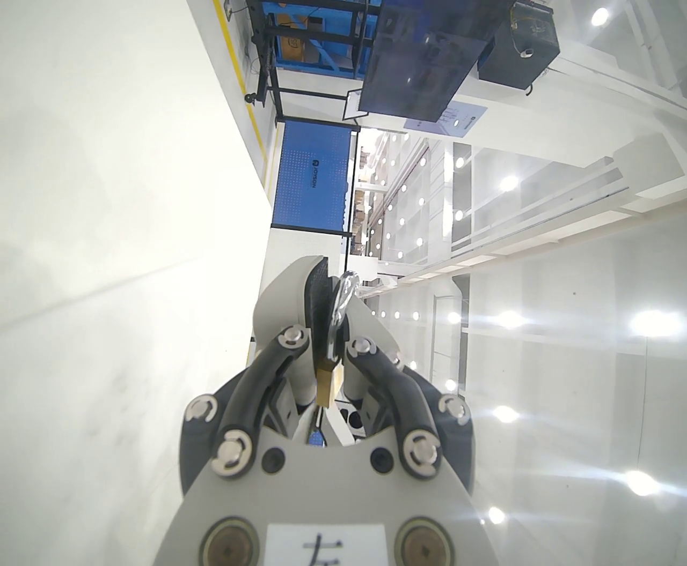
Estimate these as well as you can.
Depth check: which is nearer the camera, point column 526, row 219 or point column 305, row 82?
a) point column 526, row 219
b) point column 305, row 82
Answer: b
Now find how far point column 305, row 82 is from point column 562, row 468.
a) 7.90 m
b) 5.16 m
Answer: a
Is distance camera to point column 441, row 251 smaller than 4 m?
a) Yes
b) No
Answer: b
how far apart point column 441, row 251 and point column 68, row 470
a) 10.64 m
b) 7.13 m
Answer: b
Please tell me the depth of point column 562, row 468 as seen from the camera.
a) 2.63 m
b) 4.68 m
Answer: b
